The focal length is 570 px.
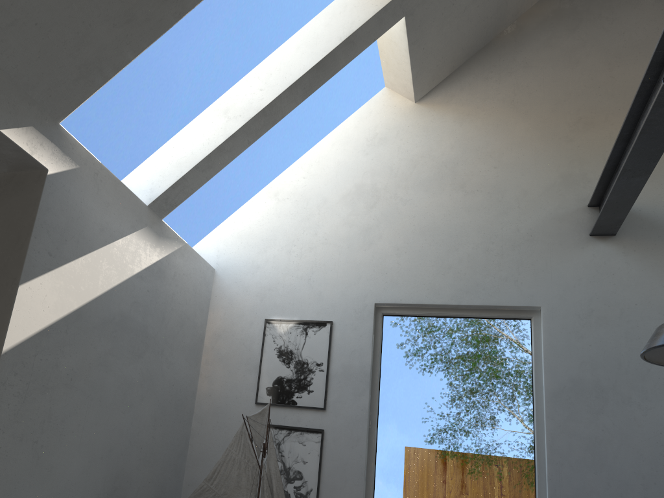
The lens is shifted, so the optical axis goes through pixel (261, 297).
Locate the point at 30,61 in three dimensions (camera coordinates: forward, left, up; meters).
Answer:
(2.27, 0.92, 0.94)

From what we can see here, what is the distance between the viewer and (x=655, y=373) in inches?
121

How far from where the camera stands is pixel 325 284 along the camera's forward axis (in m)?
3.84

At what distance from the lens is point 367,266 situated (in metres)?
3.79

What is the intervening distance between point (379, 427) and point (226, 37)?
924cm

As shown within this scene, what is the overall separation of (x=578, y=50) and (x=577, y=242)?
1.41 metres

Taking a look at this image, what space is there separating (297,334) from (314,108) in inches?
353

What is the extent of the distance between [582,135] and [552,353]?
57.1 inches

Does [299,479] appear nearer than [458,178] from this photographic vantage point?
Yes

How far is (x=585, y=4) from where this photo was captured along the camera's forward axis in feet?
12.8

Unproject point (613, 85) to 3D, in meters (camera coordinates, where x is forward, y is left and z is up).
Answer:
(3.66, -2.28, 1.37)

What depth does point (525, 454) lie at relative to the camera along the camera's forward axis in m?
3.23

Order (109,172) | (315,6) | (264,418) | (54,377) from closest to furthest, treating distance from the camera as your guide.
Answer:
(54,377) → (109,172) → (264,418) → (315,6)

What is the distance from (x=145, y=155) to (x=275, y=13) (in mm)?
3717

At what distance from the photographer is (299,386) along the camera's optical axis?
3.67 m

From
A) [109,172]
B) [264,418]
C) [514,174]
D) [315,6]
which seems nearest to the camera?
[109,172]

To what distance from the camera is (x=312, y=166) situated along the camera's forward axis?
417 centimetres

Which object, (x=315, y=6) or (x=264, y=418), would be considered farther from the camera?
(x=315, y=6)

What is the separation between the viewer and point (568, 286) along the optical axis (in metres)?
3.35

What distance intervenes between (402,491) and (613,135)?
2585mm

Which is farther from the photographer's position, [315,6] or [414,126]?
[315,6]

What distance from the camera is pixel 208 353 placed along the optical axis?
396cm

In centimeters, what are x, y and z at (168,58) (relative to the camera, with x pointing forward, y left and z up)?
(1062, 169, 447)
